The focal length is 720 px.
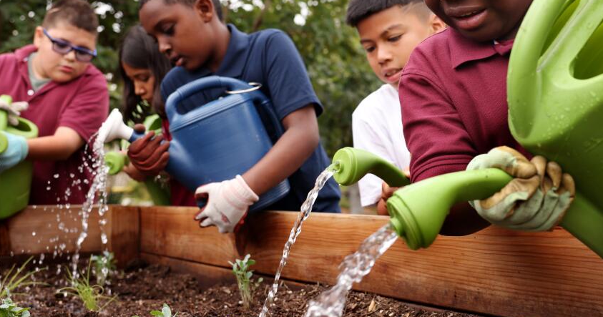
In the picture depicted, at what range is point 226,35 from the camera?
2.72 metres

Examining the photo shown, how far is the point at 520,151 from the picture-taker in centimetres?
142

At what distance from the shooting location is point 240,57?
2648 mm

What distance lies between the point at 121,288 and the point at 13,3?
2573 mm

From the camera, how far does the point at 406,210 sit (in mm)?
945

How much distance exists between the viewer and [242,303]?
218cm

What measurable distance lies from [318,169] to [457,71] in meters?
1.37

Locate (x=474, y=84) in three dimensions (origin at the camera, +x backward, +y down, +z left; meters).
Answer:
(-1.37, -0.14, -0.33)

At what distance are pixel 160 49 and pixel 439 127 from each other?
1.51 m

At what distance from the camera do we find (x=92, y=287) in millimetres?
2446

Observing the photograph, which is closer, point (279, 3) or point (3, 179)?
point (3, 179)

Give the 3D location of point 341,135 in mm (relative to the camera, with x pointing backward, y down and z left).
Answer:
(-5692, -182, -320)

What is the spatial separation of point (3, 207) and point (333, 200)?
54.1 inches

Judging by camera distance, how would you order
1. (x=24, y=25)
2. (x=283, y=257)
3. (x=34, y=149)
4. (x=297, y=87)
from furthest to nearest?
1. (x=24, y=25)
2. (x=34, y=149)
3. (x=297, y=87)
4. (x=283, y=257)

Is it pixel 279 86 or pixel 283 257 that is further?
pixel 279 86

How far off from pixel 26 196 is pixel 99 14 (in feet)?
7.71

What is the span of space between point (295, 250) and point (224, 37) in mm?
897

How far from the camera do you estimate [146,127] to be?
122 inches

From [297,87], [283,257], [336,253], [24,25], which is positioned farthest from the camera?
[24,25]

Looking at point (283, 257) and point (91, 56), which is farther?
point (91, 56)

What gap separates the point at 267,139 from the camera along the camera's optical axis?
7.96 ft

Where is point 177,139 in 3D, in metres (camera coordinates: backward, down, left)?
(-2.44, -0.07, 0.42)

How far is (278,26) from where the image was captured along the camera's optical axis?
17.4 ft
